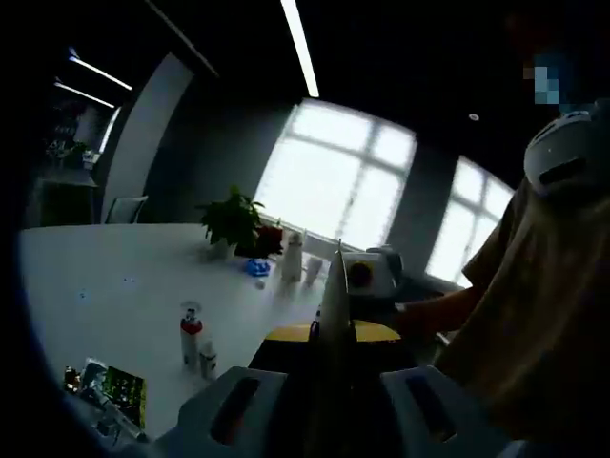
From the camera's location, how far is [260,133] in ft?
7.834

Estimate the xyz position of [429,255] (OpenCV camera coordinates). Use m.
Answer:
(1.298, 0.260, 2.289)

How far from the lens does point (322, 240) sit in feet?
7.875

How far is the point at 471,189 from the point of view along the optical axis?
2.180m

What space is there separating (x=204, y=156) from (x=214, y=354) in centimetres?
295.5

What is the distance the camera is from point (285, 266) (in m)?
1.002

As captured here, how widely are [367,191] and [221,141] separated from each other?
2.154 metres

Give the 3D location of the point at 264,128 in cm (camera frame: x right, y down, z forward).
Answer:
(-83.1, -143.7, 238.3)

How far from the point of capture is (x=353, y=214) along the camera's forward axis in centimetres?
241.0

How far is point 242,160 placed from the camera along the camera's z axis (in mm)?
2414

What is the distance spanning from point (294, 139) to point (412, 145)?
1524 mm

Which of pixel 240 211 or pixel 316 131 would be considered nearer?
pixel 240 211

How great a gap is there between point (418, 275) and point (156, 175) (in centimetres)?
426.4

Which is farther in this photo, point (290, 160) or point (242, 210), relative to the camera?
point (290, 160)

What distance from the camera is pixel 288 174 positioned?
2426mm

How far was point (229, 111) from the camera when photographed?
2.369 meters

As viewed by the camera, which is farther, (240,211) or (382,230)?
(382,230)

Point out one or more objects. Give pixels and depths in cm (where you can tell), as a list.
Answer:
- red-capped bottle (191, 335): 27.6 cm
- plant (231, 220): 98.7 cm
- small white bottle (208, 360): 27.5 cm
- tall white bottle (293, 258): 99.2 cm
- white table (115, 277)
- green packet (119, 391)
